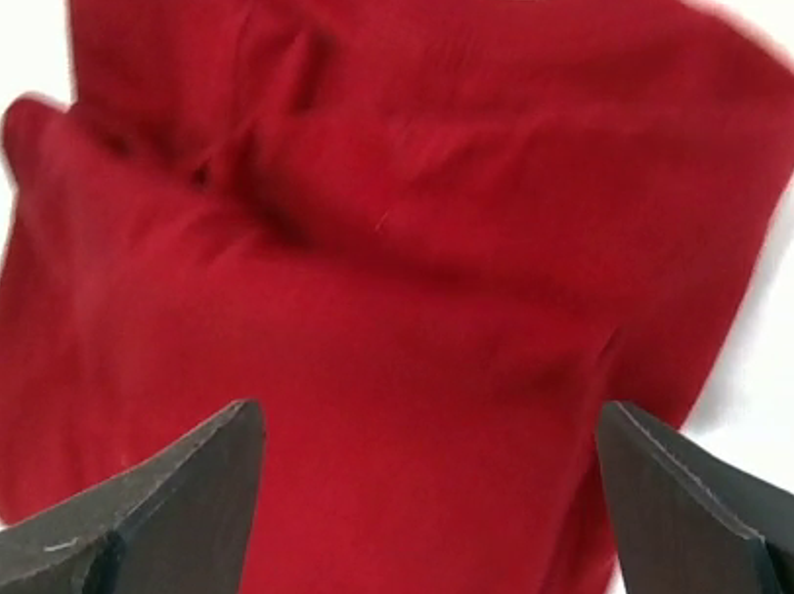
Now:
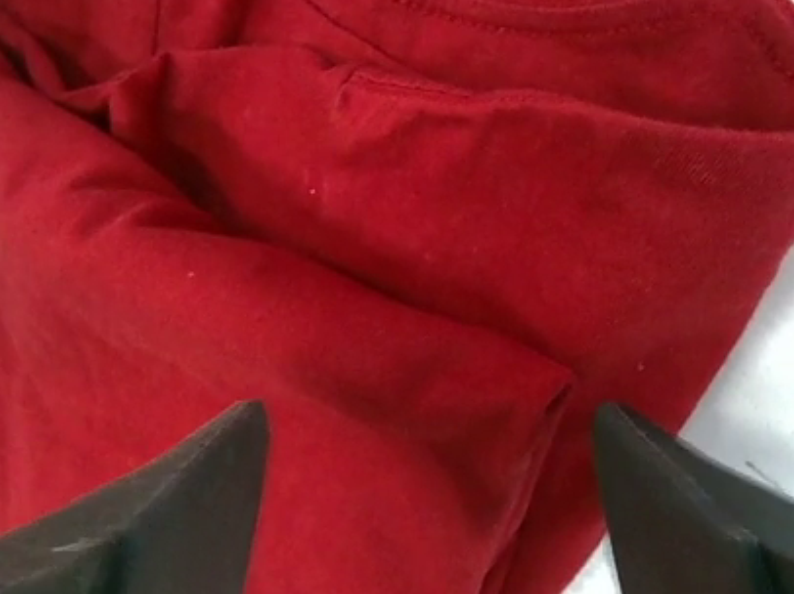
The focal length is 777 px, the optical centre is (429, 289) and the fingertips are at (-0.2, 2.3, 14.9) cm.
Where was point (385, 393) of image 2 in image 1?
[462, 376]
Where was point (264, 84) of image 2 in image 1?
[336, 136]
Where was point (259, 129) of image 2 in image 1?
[335, 171]
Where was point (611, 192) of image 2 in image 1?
[630, 177]
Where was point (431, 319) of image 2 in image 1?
[495, 303]
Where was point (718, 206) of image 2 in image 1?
[716, 175]
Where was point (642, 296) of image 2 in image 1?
[666, 255]
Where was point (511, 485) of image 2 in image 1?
[574, 434]
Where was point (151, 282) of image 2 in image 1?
[253, 303]
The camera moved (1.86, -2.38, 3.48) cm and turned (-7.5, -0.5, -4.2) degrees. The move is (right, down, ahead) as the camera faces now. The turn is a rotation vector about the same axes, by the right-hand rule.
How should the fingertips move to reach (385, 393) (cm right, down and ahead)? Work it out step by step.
In image 1: (462, 376)
Lens distortion: small
With the camera's turn undone = (462, 376) rotated by (7.5, 0.5, 4.2) degrees = (466, 276)
Parallax in y = 276 - 393 = -117 px
Pixels from centre = 276 - 289 = -13 px
Depth = (focal length · move down - pixels from centre · move ahead) / parallax = (777 · (-2.38) - (-13) · 3.48) / (-117) = (-1849.26 - (-45.24)) / (-117) = -1804.02 / (-117) = 15.4 cm
Right of the camera = (x - centre x) · depth / focal length = (385 - 429) · 15.4 / 777 = -0.9 cm
Down from the camera = (y - centre y) · depth / focal length = (393 - 289) · 15.4 / 777 = 2.1 cm
Offset = (right, down, depth) - fingertips = (-0.9, 2.1, 15.4) - (-0.2, 2.3, 14.9) = (-0.7, -0.2, 0.5) cm
Between the fingers? maybe
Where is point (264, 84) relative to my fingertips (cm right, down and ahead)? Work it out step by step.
In image 1: (336, 136)
Lens distortion: small
With the camera's turn undone = (336, 136) rotated by (7.5, 0.5, 4.2) degrees = (355, 21)
Parallax in x = 355 - 264 = 91 px
Pixels from centre = 355 - 429 = -74 px
Depth = (focal length · move right - pixels from centre · move ahead) / parallax = (777 · 1.86 - (-74) · 3.48) / 91 = (1445.22 - (-257.52)) / 91 = 1702.74 / 91 = 18.7 cm
Right of the camera = (x - centre x) · depth / focal length = (264 - 429) · 18.7 / 777 = -4.0 cm
Down from the camera = (y - centre y) · depth / focal length = (84 - 289) · 18.7 / 777 = -4.9 cm
Offset = (right, down, depth) - fingertips = (-4.0, -4.9, 18.7) - (-0.2, 2.3, 14.9) = (-3.8, -7.2, 3.8) cm
Between the fingers? no
